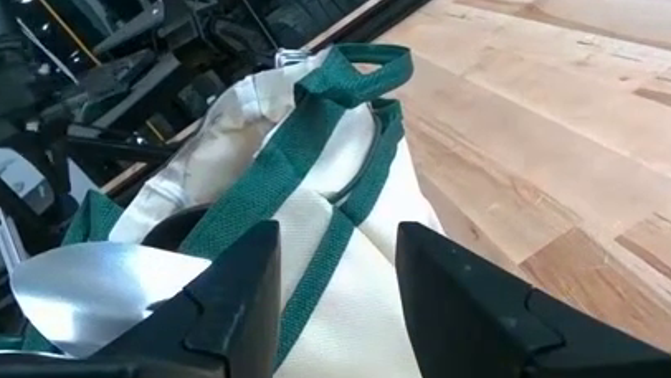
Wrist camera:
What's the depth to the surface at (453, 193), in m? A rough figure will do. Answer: It's about 0.38 metres away.
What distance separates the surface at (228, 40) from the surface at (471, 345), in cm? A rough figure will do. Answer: Straight line: 66 centimetres.
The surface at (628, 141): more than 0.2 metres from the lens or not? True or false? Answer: true
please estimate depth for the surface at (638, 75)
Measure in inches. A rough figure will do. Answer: It's 15 inches away.
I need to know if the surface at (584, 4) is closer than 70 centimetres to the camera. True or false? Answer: true
